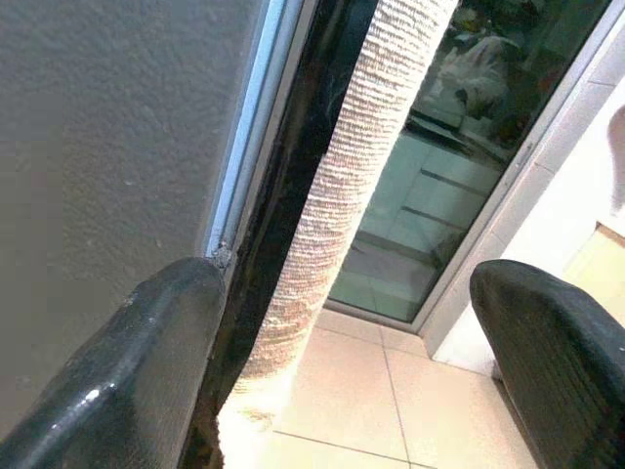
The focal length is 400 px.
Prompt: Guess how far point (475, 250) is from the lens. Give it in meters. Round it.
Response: Its depth is about 1.21 meters.

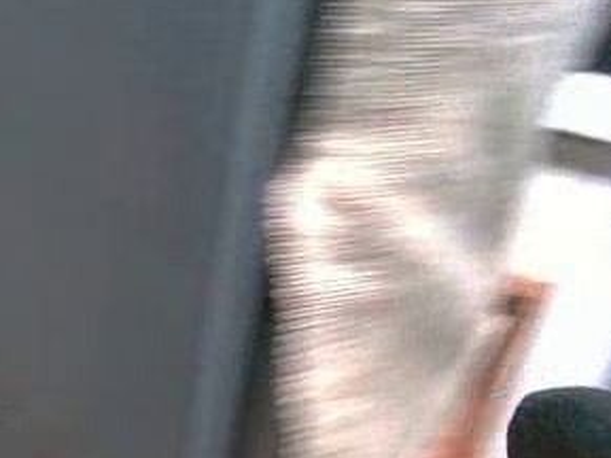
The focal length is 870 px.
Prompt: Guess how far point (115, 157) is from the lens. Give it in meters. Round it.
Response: Its depth is about 0.27 meters.

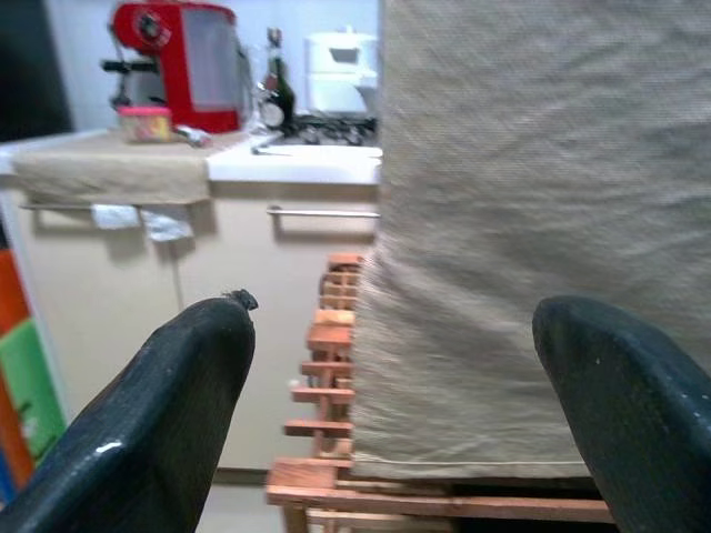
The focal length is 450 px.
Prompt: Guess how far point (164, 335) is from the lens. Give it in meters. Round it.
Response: Its depth is about 0.07 meters.

